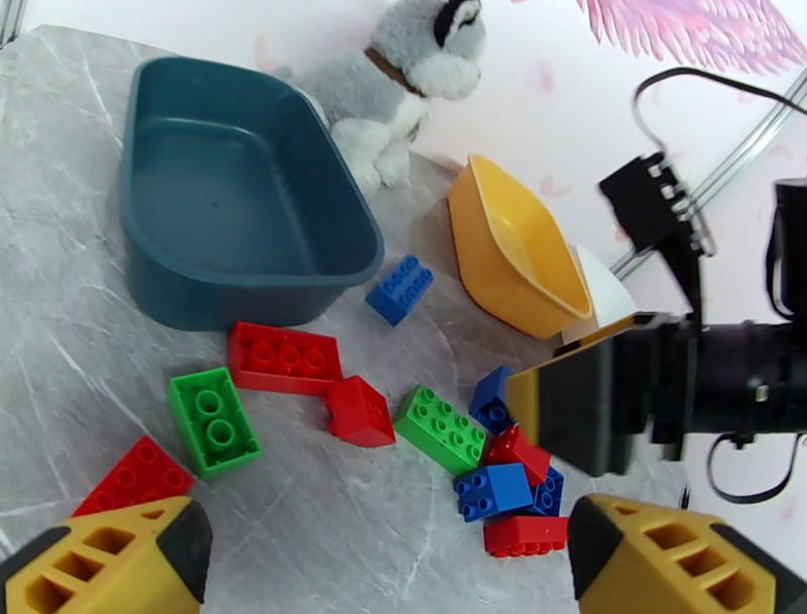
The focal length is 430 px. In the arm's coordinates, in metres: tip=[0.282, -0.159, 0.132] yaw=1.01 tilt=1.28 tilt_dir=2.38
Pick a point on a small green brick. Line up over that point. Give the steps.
Small green brick: pixel (427, 423)
Spot straight below the gripper: (248, 566)
Error right in the picture ≈ 0.097 m
Error up in the picture ≈ 0.102 m
Picture right, in the arm's axes = (cos(yaw), sin(yaw)) = (cos(1.01), sin(1.01)) = (0.532, 0.847)
Picture up, in the arm's axes = (-sin(yaw), cos(yaw)) = (-0.847, 0.532)
Move = error right × picture right + error up × picture up = 0.097 × (0.532, 0.847) + 0.102 × (-0.847, 0.532) = (-0.035, 0.136) m
Target = tip + move = (0.282, -0.159) + (-0.035, 0.136) = (0.247, -0.023) m
Distance to move = √((-0.035)² + 0.136²) = 0.140 m
Already lined up (within 0.02 m)? 0.140 ≥ 0.02, so no
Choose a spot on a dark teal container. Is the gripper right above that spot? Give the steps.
Dark teal container: pixel (247, 220)
Spot straight below the gripper: (248, 566)
Error right in the picture ≈ -0.048 m
Error up in the picture ≈ 0.229 m
Picture right, in the arm's axes = (cos(yaw), sin(yaw)) = (cos(1.01), sin(1.01)) = (0.532, 0.847)
Picture up, in the arm's axes = (-sin(yaw), cos(yaw)) = (-0.847, 0.532)
Move = error right × picture right + error up × picture up = -0.048 × (0.532, 0.847) + 0.229 × (-0.847, 0.532) = (-0.219, 0.081) m
Target = tip + move = (0.282, -0.159) + (-0.219, 0.081) = (0.063, -0.078) m
Distance to move = √((-0.219)² + 0.081²) = 0.233 m
Lined up (within 0.02 m)? 0.233 ≥ 0.02, so no
